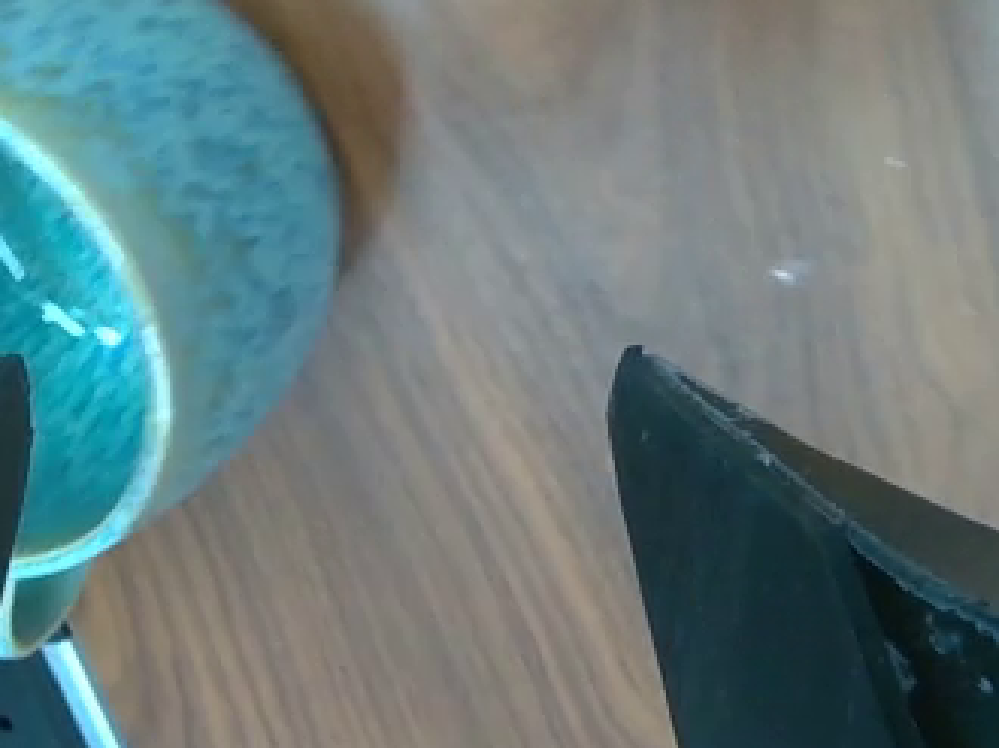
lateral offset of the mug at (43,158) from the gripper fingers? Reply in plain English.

The sideways correction needed to align the end effector with the mug at (43,158) is 3.9 centimeters to the left.

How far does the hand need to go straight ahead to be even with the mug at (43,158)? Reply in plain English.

The along-axis distance from the fingertips to the mug at (43,158) works out to 3.7 centimeters.

